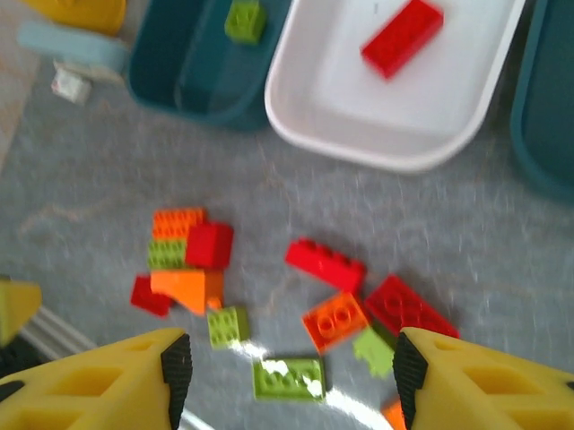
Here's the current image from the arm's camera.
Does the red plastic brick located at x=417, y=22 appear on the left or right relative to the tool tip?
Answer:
To reach the red plastic brick located at x=417, y=22, the hand has to go right.
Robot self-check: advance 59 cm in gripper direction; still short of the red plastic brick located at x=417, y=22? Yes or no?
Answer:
No.
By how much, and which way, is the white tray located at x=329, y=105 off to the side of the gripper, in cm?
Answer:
The side-to-side move that centers the gripper on the white tray located at x=329, y=105 is 3.6 cm right.
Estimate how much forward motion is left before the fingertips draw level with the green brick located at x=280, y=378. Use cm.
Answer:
The along-axis distance from the fingertips to the green brick located at x=280, y=378 works out to 14.0 cm.
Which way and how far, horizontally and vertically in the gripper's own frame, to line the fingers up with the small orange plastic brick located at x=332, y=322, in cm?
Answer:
To center the small orange plastic brick located at x=332, y=322 on the tool axis, the gripper moves 3.3 cm right and 12.8 cm down.
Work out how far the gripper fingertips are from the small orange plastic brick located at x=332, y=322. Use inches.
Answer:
The straight-line distance between the gripper tips and the small orange plastic brick located at x=332, y=322 is 7.7 in.
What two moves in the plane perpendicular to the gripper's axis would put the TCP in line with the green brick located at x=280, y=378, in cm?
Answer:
To line the gripper up with the green brick located at x=280, y=378 in its own frame, it should move 0.9 cm left and 18.9 cm down.
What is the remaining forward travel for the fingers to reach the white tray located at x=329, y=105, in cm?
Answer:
Along the tool axis, the white tray located at x=329, y=105 sits beyond the tool tip by 26.9 cm.
